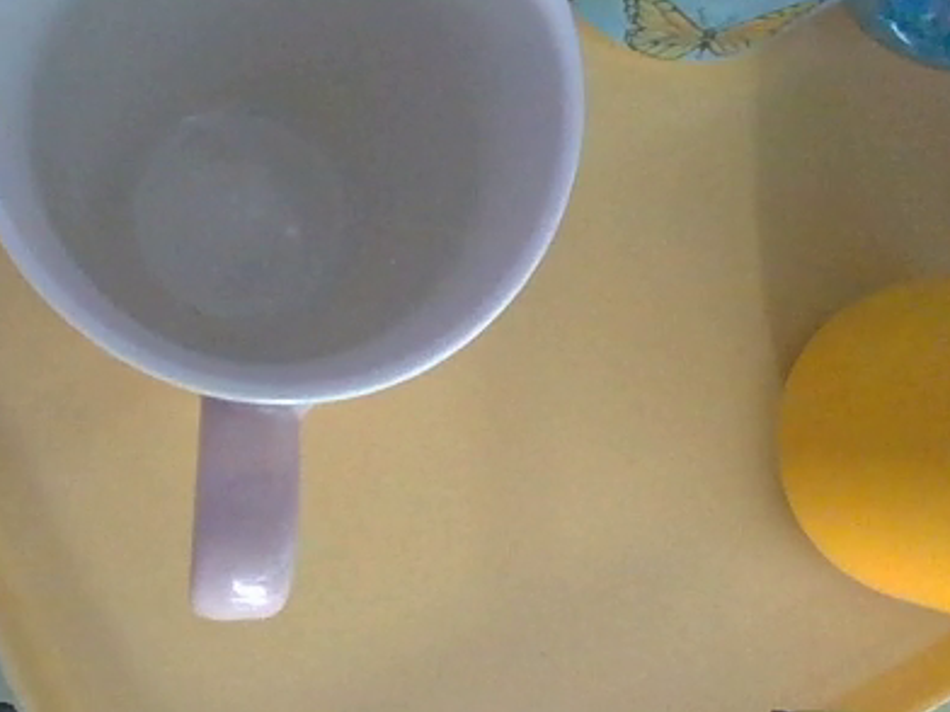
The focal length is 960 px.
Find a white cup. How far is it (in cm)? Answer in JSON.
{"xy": [267, 98], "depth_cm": 19.6}
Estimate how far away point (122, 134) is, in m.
0.18
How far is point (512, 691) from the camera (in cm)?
23.3
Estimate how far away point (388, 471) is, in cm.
22.7
